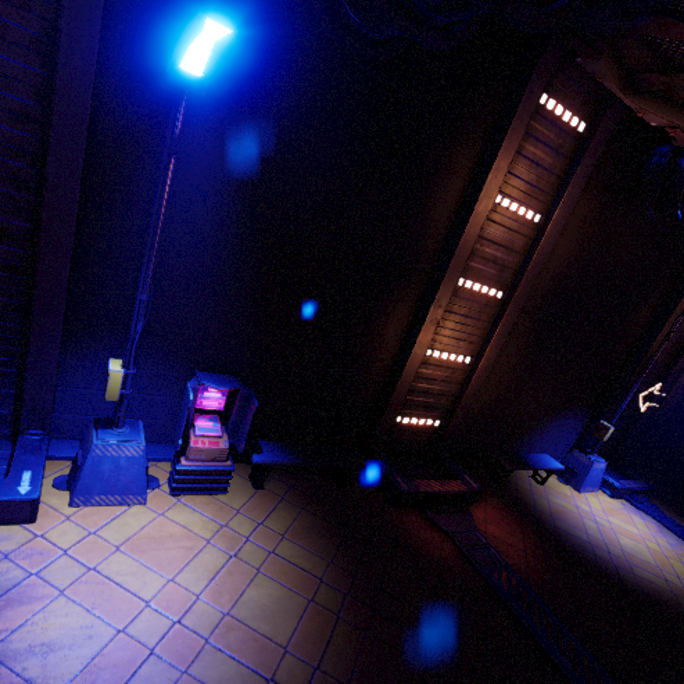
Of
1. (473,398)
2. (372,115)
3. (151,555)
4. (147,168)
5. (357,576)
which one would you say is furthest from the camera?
(473,398)

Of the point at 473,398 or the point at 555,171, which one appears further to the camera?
the point at 473,398

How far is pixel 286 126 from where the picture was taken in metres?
7.01

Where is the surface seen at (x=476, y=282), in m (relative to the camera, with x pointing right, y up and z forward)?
(2.86, 1.23, 9.67)

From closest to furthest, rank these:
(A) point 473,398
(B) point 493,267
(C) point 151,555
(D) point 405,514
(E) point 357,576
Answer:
1. (C) point 151,555
2. (E) point 357,576
3. (D) point 405,514
4. (B) point 493,267
5. (A) point 473,398

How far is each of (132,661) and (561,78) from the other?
36.3 ft

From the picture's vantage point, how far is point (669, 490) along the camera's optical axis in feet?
52.5

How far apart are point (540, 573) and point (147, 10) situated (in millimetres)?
11149

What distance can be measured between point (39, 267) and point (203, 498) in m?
4.24

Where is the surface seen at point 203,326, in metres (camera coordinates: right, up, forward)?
(-2.39, 0.24, 7.64)

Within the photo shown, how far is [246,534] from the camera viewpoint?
687cm

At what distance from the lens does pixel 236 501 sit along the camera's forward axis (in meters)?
7.53

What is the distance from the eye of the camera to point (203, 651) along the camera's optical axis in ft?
16.1

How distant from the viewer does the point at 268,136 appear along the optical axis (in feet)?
22.8

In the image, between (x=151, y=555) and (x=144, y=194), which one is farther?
(x=144, y=194)

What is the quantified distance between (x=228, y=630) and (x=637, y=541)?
36.5 ft

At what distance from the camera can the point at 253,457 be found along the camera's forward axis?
25.2 ft

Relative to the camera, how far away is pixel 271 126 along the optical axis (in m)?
6.91

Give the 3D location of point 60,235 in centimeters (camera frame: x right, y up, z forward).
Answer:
(-370, 138, 591)

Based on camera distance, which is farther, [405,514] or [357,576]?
[405,514]

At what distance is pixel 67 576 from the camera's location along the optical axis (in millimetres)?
5210

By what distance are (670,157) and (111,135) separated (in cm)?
1086

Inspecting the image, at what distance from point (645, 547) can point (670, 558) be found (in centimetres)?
64
